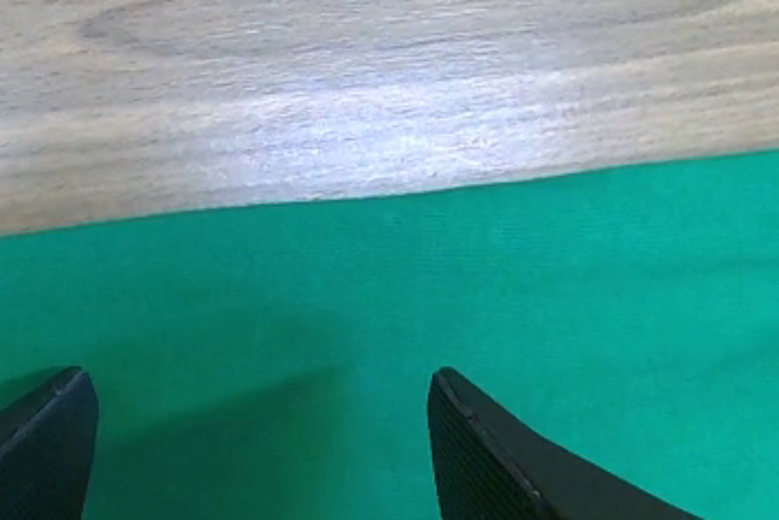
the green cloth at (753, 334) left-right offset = Right 0.112 meters.
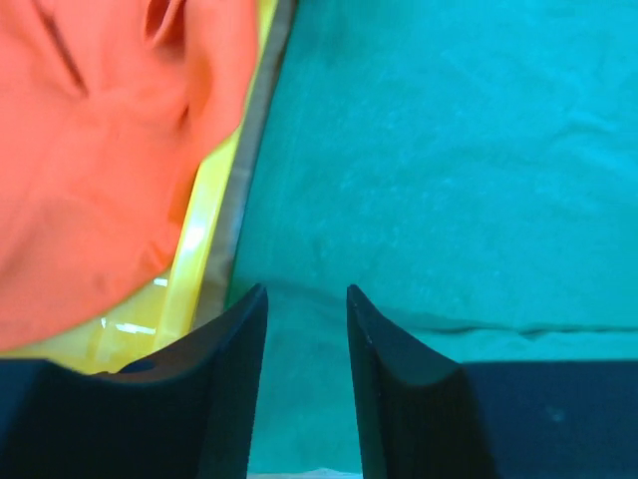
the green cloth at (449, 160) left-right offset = Right 0.084 meters.
